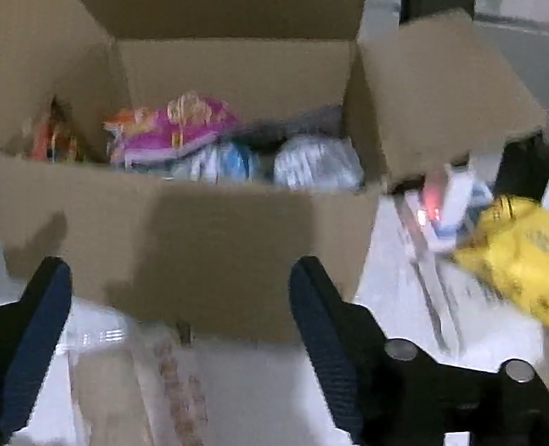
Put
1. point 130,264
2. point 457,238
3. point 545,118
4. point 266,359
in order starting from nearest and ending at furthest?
point 545,118, point 130,264, point 266,359, point 457,238

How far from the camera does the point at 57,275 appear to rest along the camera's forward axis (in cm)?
9.5

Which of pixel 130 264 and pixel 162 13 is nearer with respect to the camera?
pixel 130 264

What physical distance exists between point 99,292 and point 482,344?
290mm

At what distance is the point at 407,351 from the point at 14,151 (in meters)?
0.32

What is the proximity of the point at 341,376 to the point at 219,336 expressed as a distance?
0.25 m

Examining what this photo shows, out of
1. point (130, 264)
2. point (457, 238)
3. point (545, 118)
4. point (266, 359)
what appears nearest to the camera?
point (545, 118)

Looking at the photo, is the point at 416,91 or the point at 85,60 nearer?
the point at 416,91

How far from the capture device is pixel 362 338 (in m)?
0.09

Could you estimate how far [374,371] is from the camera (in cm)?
8.0

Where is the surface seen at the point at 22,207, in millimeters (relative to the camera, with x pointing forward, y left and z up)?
(271, 177, 6)

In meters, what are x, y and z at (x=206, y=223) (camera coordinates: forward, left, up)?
(0.258, 0.041, 0.000)

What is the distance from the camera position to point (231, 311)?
28.6 centimetres

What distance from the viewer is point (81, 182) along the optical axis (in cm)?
25.5

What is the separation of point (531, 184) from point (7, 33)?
487mm

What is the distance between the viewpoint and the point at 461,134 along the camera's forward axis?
0.817 feet

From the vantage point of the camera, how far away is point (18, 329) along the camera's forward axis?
0.07m

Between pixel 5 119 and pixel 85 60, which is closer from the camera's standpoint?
pixel 5 119

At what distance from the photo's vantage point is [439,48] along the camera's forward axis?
0.33m

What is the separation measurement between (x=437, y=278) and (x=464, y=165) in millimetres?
94

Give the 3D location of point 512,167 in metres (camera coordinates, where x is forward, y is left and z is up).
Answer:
(0.351, -0.221, 0.039)

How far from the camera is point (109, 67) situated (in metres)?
0.42

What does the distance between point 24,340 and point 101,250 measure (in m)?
0.21
